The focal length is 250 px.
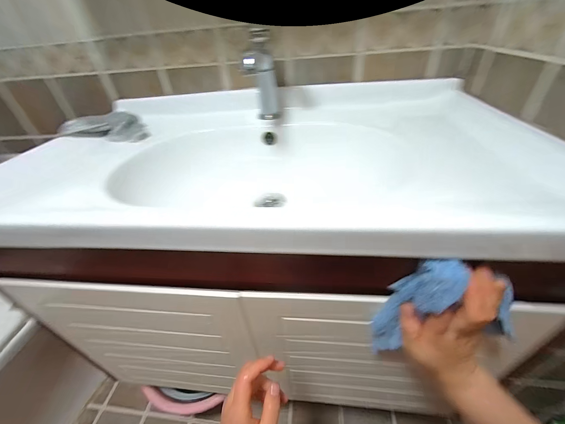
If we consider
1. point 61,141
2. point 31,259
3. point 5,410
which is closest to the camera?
point 31,259

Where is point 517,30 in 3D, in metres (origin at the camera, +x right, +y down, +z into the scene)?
(0.362, -0.279, 0.378)

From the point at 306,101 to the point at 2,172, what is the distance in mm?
522

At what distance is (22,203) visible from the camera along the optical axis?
370 millimetres

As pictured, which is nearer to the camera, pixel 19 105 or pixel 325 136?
pixel 325 136

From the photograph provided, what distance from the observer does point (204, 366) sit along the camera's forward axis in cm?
66.0

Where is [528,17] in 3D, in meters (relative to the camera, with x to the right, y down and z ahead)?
(0.357, -0.282, 0.356)

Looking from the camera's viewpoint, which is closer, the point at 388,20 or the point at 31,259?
the point at 31,259

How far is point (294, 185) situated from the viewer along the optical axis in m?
0.530

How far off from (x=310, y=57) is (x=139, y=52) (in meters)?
0.390

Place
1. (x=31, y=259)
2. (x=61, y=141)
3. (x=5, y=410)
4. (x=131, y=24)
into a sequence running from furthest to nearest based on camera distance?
(x=5, y=410), (x=131, y=24), (x=61, y=141), (x=31, y=259)

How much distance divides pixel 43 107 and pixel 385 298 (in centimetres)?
94.3

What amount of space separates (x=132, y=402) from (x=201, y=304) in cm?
47.9

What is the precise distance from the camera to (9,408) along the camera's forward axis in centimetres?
63.5

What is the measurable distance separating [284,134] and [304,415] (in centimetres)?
81.1

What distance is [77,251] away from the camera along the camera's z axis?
17.25 inches

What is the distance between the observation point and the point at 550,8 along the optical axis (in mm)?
325

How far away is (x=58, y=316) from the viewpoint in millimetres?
431

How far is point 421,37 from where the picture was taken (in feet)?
1.621

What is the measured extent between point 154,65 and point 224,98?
6.72 inches

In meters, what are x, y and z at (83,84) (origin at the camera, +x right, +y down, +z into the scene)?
(-0.556, -0.356, 0.685)

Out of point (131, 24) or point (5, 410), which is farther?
point (5, 410)

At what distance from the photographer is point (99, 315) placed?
49.0 cm
